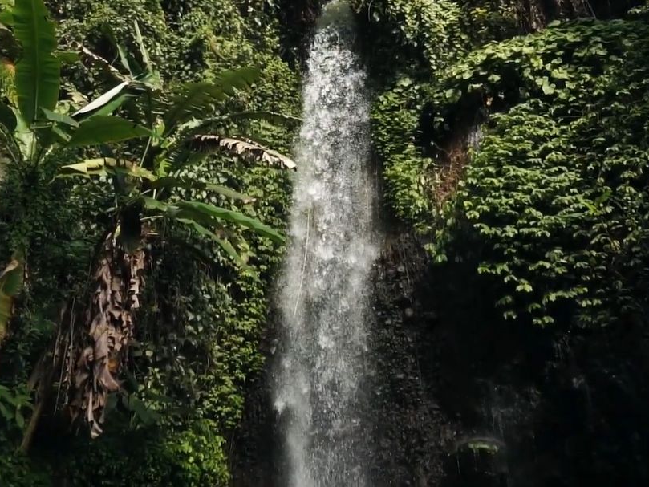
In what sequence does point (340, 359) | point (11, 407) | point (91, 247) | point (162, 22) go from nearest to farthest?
point (11, 407), point (91, 247), point (340, 359), point (162, 22)

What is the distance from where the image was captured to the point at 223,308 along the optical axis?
9.26 metres

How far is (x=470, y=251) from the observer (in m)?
8.39

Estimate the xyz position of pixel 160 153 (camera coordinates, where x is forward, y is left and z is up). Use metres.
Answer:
(7.91, 1.88, 1.03)

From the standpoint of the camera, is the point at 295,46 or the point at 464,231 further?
the point at 295,46

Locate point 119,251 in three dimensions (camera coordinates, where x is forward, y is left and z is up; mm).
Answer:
(6891, 2039, -80)

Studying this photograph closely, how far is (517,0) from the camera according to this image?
1070 cm

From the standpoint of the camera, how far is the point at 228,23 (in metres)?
11.9

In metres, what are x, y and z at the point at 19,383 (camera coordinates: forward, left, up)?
(6.65, 2.90, -1.33)

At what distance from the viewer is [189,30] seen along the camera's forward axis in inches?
445

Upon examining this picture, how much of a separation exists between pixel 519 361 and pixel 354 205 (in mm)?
3738

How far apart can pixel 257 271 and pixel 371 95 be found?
12.4 ft

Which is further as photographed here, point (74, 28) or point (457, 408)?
point (74, 28)

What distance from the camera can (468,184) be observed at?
8.57m

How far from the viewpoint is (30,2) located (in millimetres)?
6314

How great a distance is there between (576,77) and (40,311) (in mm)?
7108

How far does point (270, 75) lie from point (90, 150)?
14.3 feet

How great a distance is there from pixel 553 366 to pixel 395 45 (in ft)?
20.4

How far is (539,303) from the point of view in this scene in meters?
7.54

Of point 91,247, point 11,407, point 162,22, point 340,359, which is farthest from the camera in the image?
point 162,22

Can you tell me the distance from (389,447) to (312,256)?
3.11m

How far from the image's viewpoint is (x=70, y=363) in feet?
21.3
